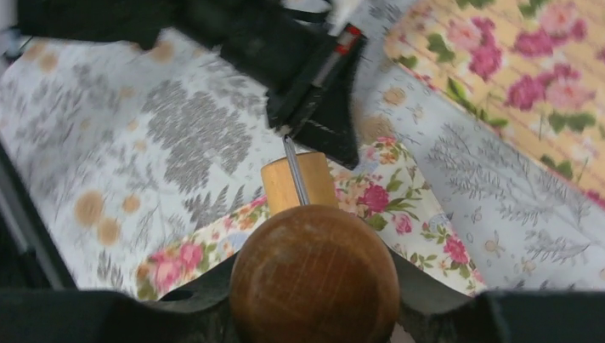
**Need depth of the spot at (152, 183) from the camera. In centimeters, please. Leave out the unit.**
41.0

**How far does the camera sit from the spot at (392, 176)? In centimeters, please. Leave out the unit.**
33.9

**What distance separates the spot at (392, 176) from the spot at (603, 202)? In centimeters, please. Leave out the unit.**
17.2

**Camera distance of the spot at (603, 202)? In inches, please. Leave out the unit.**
11.3

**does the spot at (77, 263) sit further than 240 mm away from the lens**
Yes.

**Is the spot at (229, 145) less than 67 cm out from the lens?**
Yes.

